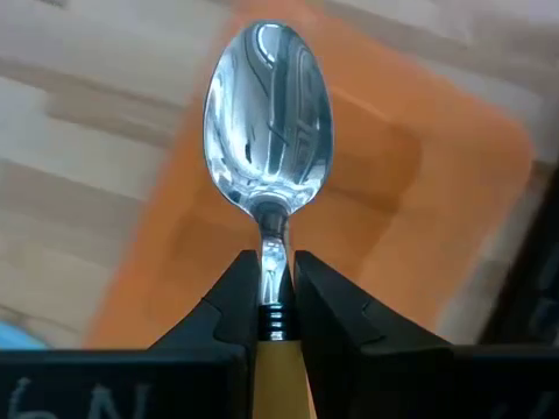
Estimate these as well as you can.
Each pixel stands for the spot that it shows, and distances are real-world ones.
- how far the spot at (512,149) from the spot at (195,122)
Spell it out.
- Seven inches.
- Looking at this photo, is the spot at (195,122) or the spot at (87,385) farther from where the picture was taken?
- The spot at (195,122).
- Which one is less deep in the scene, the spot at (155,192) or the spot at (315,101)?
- The spot at (315,101).
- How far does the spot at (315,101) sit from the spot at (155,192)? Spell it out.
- Five inches.
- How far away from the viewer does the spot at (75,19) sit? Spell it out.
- Seven inches.
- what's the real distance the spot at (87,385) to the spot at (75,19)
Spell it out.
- Eight inches.
